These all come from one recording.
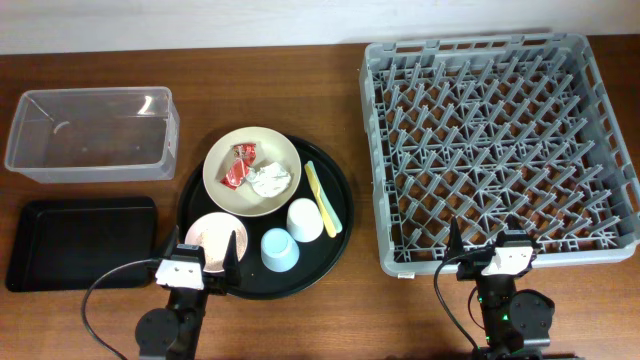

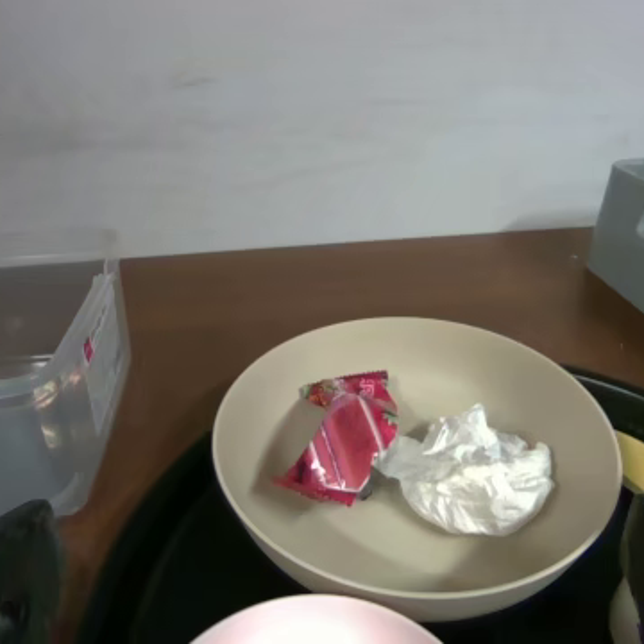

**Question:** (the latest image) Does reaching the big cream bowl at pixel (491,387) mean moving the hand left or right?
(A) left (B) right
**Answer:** (B) right

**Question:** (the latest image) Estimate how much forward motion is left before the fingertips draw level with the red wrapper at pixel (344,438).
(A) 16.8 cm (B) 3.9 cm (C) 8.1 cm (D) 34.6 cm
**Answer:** (A) 16.8 cm

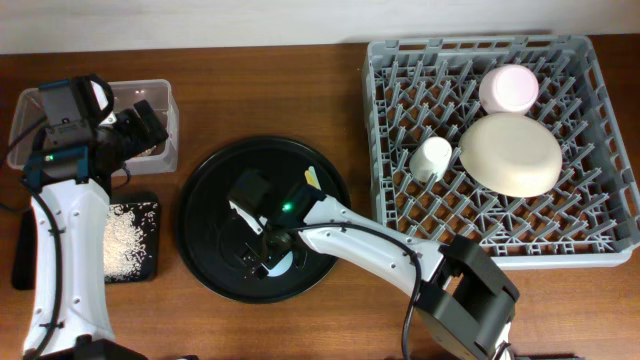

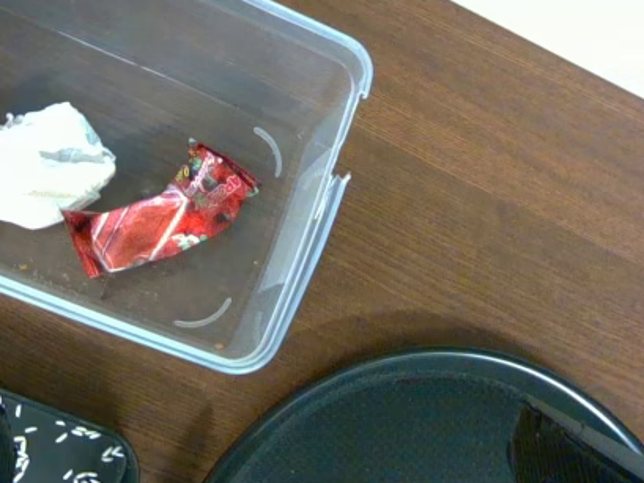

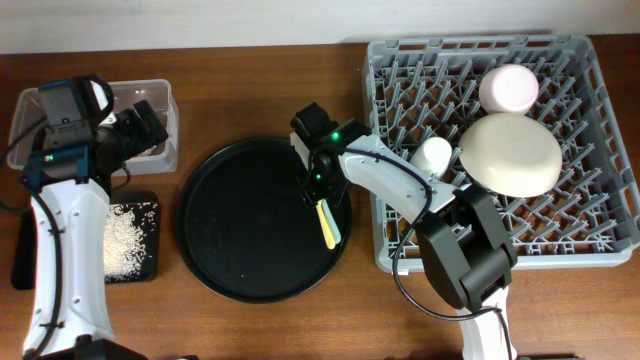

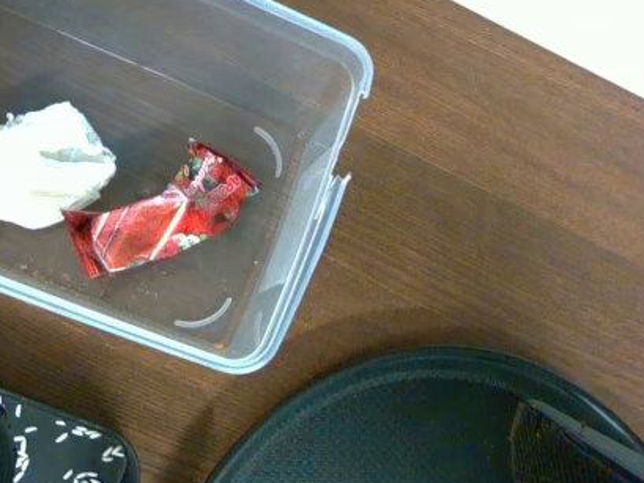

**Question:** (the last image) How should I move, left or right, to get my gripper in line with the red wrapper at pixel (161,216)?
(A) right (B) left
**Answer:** (B) left

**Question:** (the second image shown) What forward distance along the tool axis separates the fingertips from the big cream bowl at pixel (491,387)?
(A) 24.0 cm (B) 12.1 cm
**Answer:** (A) 24.0 cm

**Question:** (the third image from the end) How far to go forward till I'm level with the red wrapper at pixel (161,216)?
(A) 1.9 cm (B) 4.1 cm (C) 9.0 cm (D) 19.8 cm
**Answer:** (D) 19.8 cm

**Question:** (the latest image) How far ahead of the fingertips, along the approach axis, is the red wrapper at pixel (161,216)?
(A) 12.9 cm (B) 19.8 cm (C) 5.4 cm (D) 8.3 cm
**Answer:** (B) 19.8 cm

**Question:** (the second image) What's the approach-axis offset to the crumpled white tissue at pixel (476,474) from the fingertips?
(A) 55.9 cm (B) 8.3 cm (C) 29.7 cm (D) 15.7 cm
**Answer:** (D) 15.7 cm

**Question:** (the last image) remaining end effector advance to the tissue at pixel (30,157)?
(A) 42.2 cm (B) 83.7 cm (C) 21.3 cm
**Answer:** (C) 21.3 cm

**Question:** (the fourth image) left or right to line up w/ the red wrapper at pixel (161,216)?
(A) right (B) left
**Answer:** (B) left

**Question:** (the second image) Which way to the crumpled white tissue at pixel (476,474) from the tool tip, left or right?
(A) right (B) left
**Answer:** (A) right

